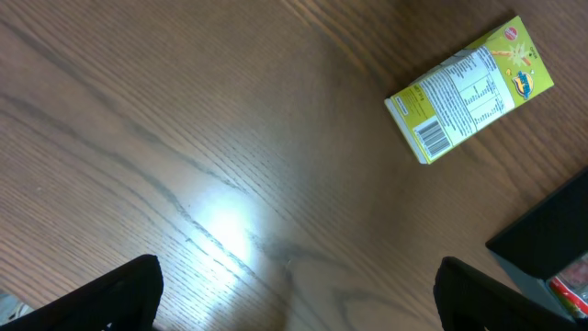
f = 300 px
What size is the yellow packet along its longest edge? A rough figure will do.

Around 0.15 meters.

What width must the gripper clear to close on the yellow packet? A rough figure will do.

Around 0.07 meters.

